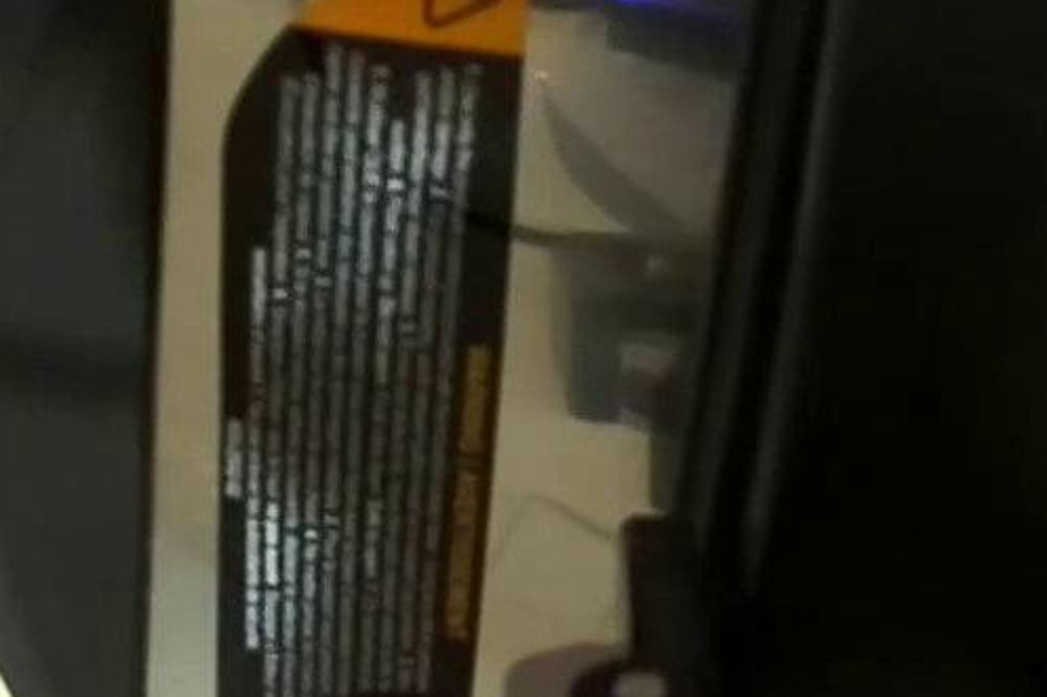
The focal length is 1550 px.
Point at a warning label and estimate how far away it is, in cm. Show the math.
Pixel: (369, 140)
Edge pixels: (221, 325), (503, 343)
Span in the image = sqrt((503 - 221)**2 + (343 - 325)**2) = 283 px
True span ~ 3.6 cm
Depth = focal length * true span / span in the image = 1550 * 3.6 / 283 = 19.7 cm
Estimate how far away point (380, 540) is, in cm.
19.9
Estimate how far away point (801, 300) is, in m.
0.13
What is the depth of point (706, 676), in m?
0.13
